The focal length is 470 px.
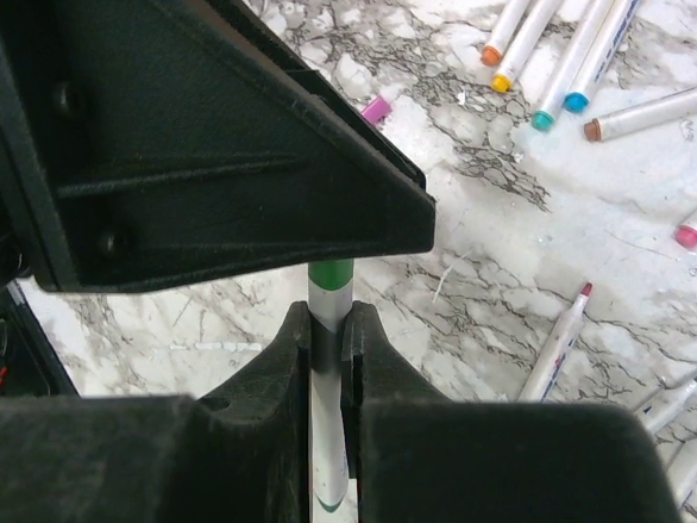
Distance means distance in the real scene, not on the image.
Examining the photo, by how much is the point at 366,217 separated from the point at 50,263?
0.066 m

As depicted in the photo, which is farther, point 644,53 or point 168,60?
point 644,53

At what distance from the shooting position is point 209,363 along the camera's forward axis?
14.44 inches

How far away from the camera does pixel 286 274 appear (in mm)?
345

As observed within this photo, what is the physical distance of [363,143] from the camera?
0.333 ft

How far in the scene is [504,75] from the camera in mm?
280

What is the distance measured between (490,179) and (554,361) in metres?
0.114

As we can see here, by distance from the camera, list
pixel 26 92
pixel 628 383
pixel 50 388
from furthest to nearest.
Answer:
pixel 50 388 → pixel 628 383 → pixel 26 92

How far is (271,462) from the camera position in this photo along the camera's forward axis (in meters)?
0.051

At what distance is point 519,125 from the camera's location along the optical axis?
0.934 feet

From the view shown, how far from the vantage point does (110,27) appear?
0.086 metres

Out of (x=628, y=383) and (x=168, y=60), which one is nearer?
(x=168, y=60)

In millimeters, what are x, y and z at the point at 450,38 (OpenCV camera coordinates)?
(68, -149, 309)

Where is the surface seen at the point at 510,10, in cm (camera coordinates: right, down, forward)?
(10.1, -15.6, 28.5)

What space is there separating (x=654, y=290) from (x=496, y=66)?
0.536 feet

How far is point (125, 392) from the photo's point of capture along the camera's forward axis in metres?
0.401

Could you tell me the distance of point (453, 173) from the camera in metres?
0.299

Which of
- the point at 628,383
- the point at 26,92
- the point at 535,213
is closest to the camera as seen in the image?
the point at 26,92

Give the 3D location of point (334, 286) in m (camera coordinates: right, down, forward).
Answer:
(-0.004, 0.007, 0.129)

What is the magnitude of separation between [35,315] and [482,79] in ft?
1.514

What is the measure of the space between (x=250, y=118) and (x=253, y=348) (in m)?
0.277

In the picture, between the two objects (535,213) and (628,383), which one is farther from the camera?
(535,213)

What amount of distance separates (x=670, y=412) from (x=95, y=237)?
264 mm
